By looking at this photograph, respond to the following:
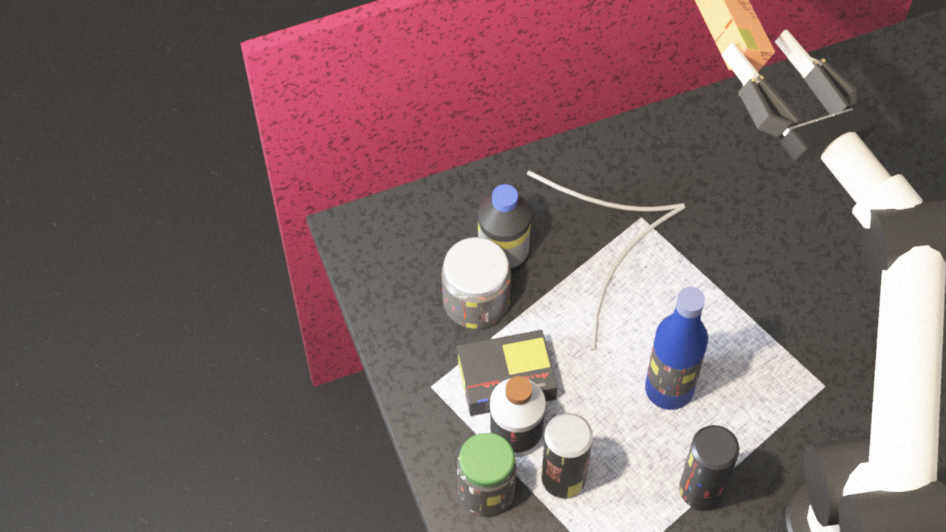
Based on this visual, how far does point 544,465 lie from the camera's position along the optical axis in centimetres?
188.9

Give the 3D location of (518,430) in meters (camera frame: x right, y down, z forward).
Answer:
(0.052, 0.186, 1.888)

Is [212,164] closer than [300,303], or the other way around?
[300,303]

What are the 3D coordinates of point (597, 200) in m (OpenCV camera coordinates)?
(0.159, -0.083, 2.122)

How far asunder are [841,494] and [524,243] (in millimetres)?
513

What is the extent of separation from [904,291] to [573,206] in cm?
48.5

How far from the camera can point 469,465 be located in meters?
1.846

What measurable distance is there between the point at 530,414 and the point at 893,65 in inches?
29.55

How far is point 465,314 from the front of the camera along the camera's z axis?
6.588 feet

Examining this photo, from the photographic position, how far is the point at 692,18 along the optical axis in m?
2.412

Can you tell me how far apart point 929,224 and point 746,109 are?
0.427 metres

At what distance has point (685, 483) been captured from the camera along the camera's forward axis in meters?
1.894

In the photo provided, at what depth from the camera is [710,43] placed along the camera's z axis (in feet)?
8.173

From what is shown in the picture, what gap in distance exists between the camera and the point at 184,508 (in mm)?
2874

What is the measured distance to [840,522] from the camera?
1.699m

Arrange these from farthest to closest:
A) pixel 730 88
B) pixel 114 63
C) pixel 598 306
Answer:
pixel 114 63, pixel 730 88, pixel 598 306

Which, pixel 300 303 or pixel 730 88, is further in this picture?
pixel 300 303
